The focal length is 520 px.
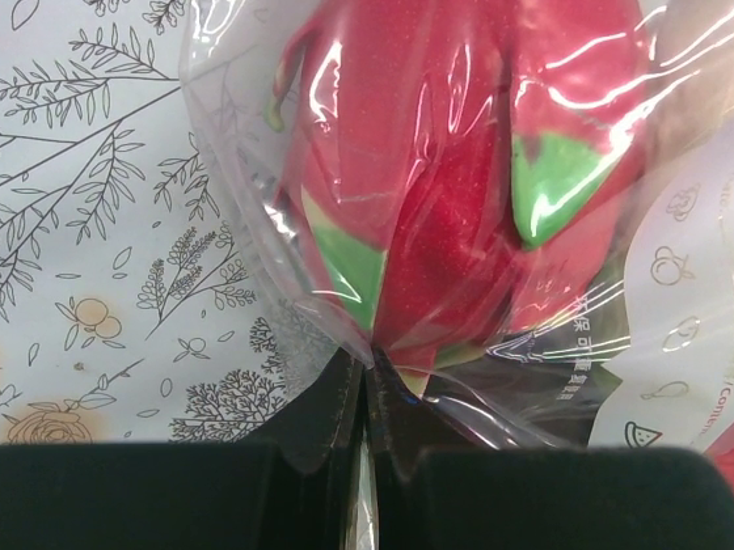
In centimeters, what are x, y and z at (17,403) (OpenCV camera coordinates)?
(-12.2, 4.5, 17.6)

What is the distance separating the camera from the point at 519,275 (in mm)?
127

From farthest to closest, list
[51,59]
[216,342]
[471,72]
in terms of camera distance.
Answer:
1. [216,342]
2. [51,59]
3. [471,72]

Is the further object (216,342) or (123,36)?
(216,342)

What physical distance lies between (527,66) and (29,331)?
6.81 inches

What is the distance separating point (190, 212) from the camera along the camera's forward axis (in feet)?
0.574

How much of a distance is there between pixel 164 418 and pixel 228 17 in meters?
0.141

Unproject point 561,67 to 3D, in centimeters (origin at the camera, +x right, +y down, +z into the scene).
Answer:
(4.3, -4.6, 11.5)

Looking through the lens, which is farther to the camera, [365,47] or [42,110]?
[42,110]

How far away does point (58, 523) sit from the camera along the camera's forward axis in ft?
0.098

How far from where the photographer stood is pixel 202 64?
164 millimetres

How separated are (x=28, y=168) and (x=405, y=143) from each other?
0.122 metres

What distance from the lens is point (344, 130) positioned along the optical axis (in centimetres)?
12.1

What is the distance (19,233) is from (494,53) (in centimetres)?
15.2

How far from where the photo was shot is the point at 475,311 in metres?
0.129

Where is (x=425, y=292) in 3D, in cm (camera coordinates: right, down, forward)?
(1.4, 0.4, 12.6)

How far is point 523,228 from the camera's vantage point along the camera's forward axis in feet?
0.391

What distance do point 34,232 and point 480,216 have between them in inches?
5.54

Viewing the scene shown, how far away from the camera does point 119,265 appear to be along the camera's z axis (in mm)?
174

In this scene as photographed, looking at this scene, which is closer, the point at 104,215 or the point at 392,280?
the point at 392,280

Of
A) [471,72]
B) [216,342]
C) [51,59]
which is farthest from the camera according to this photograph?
[216,342]

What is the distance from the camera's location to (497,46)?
0.378ft

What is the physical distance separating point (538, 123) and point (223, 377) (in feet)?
0.459
